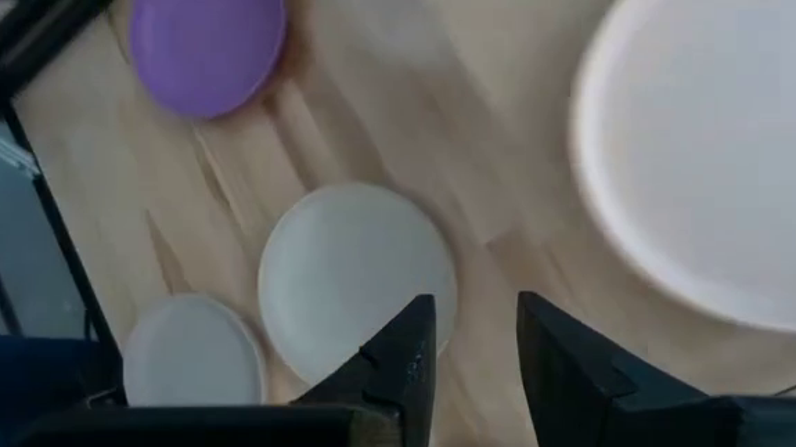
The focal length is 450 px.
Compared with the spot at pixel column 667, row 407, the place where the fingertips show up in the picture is higher.
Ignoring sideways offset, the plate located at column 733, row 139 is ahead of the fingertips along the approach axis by 12.9cm.
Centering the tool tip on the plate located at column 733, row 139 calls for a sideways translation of 13.7cm right.
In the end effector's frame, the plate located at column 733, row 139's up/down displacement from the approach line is 2.4cm up.
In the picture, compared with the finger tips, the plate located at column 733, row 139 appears higher.
